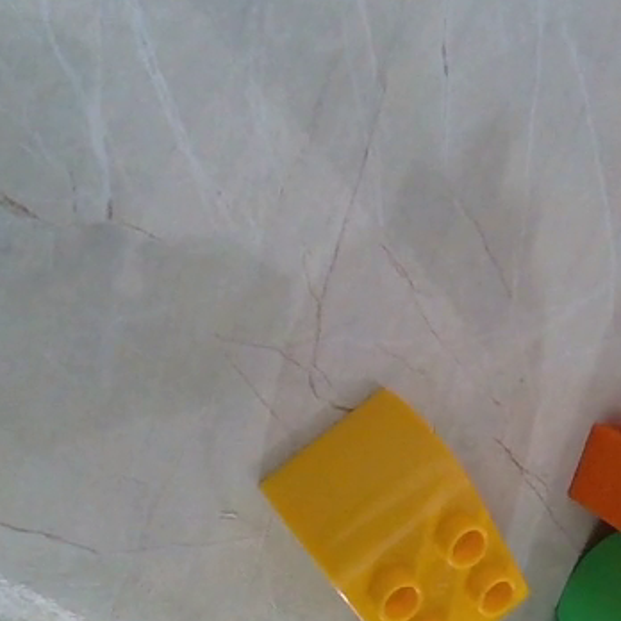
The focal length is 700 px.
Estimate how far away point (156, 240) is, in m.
0.111
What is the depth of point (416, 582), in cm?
12.7
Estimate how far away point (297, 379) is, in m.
0.130
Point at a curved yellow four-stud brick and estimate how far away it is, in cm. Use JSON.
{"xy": [393, 534], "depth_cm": 12.6}
